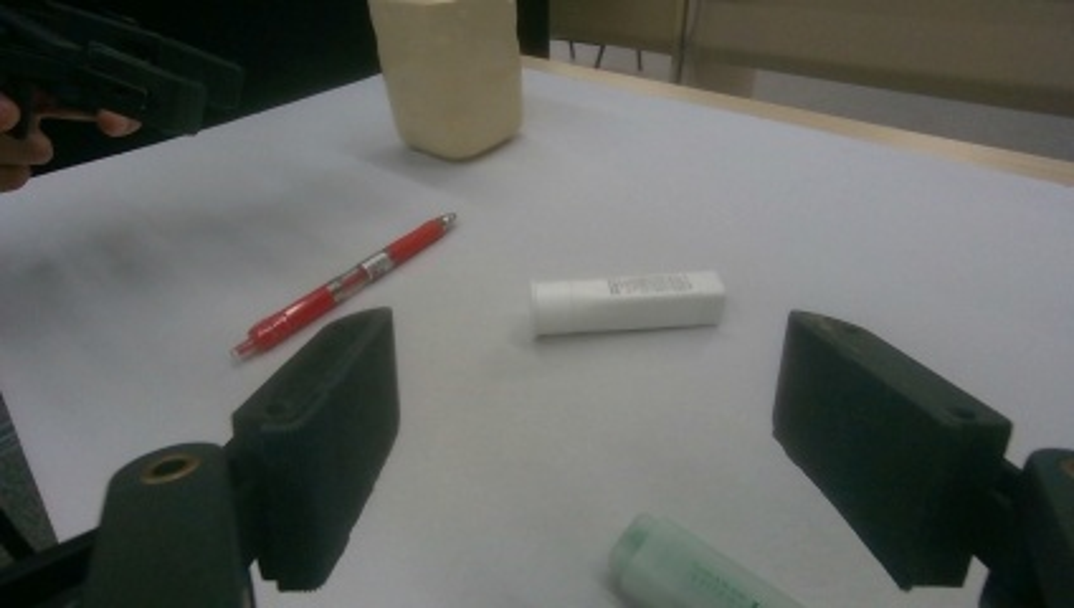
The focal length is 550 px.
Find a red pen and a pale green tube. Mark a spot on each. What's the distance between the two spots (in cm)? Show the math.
Red pen: at (302, 310), depth ≈ 27.2 cm
Pale green tube: at (672, 573), depth ≈ 15.7 cm
Difference across the image ≈ 17.1 cm
Depth difference = 27.2 − 15.7 = 11.5 cm
Total distance = √(difference across the image² + depth difference²) = √(17.1² + 11.5²) = 20.6 cm
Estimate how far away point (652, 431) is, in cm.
21.5
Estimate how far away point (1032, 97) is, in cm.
132.6
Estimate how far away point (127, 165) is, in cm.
44.5
